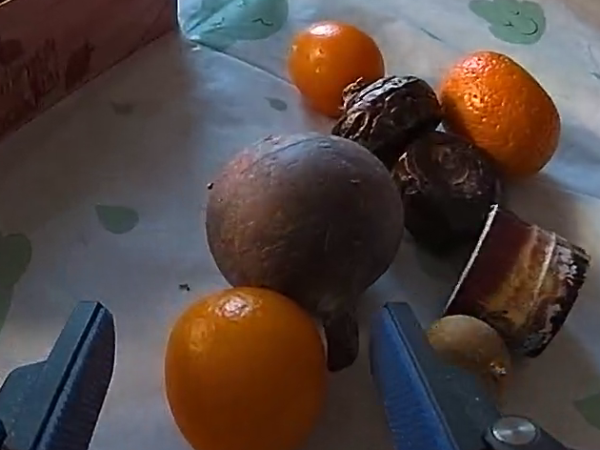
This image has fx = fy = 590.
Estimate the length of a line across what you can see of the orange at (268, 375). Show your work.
Actual span ~ 3.4 cm
Opposite edges: (164, 375), (326, 375)
Span in the image = 326 - 164 = 162 px
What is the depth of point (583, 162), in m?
0.20
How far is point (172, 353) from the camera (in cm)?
11.8
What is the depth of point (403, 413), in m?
0.09
